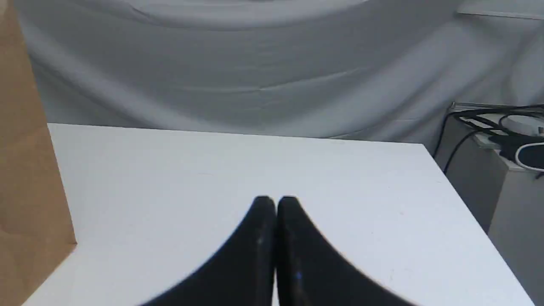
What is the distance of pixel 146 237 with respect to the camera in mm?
442

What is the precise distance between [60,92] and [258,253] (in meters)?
1.300

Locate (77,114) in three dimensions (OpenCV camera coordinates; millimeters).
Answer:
(-624, -58, 1229)

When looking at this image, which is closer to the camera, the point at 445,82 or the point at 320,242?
the point at 320,242

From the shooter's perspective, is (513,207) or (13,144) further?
(513,207)

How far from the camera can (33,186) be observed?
355mm

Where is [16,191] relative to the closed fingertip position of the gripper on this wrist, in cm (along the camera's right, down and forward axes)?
(-22.3, 2.1, 21.4)

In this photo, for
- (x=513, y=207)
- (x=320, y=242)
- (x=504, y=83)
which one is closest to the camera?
(x=320, y=242)

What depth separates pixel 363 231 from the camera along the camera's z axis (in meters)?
0.468

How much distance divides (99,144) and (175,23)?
0.548 metres

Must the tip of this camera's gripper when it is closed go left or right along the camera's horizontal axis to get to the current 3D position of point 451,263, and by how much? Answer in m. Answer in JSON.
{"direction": "right", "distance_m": 0.192}

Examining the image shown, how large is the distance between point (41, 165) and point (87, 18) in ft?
2.812

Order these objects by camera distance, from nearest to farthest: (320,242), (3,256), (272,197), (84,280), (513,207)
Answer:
(320,242) < (3,256) < (84,280) < (272,197) < (513,207)

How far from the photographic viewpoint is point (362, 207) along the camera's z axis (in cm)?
51.5

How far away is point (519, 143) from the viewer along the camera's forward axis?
40.23 inches

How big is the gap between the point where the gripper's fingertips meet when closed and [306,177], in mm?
460

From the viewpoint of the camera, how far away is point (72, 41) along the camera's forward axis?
1.118m

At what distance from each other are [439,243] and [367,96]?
0.874 metres

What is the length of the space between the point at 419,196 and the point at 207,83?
0.812m

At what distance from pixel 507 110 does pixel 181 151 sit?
109.5cm

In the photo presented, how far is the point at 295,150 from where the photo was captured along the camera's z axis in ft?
2.163

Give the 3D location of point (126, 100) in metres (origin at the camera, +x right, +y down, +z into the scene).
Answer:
(-0.462, -0.100, 1.206)

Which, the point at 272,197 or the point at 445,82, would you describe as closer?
the point at 272,197

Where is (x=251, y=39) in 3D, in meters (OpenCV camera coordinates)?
(-0.070, -0.272, 1.130)

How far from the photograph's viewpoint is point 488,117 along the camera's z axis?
47.25 inches

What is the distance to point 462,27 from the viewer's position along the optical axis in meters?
1.193

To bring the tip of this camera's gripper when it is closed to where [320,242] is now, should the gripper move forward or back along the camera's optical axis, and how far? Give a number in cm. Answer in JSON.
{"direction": "back", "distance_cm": 3.3}
